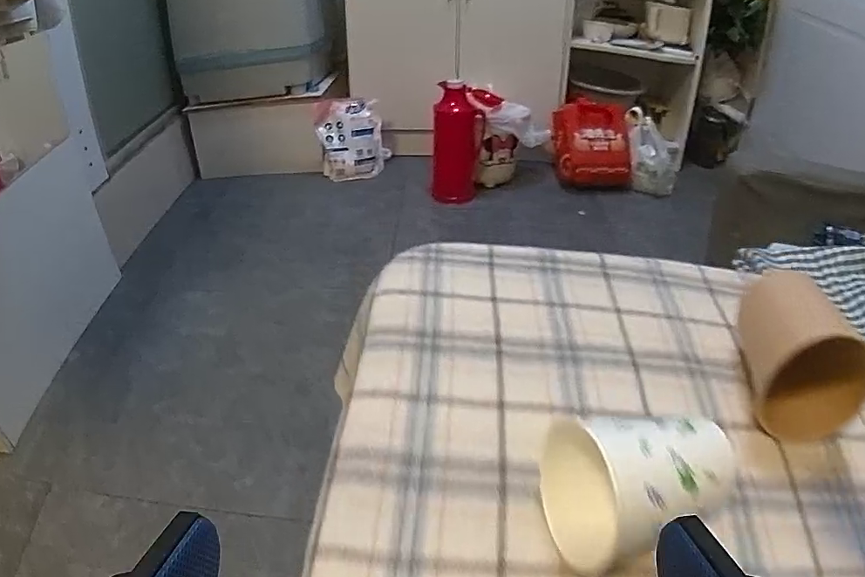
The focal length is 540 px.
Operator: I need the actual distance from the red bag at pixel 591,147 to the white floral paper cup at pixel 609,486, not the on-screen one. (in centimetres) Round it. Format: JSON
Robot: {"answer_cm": 153}
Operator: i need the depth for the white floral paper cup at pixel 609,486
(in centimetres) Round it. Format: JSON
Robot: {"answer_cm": 22}
